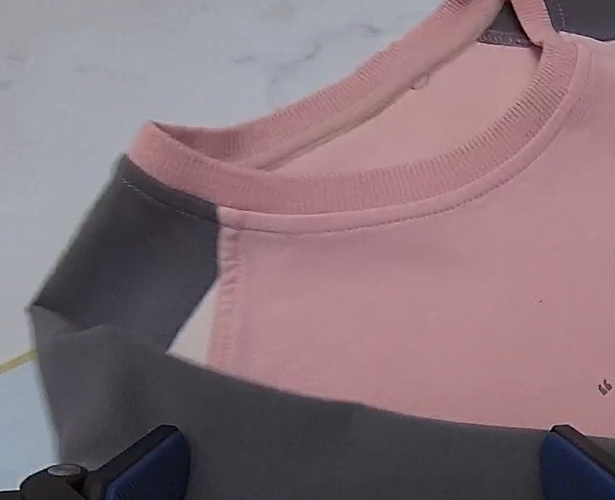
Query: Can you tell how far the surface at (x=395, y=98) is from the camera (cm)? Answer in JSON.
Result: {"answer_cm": 23.3}
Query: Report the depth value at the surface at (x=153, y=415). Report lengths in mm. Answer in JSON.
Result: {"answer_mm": 149}
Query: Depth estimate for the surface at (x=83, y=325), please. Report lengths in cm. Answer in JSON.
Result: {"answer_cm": 18.1}
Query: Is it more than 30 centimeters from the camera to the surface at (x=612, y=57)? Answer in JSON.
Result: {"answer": false}
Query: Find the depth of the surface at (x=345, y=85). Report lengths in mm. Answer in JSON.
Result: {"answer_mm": 234}
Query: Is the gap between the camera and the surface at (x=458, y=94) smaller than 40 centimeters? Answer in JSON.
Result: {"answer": true}
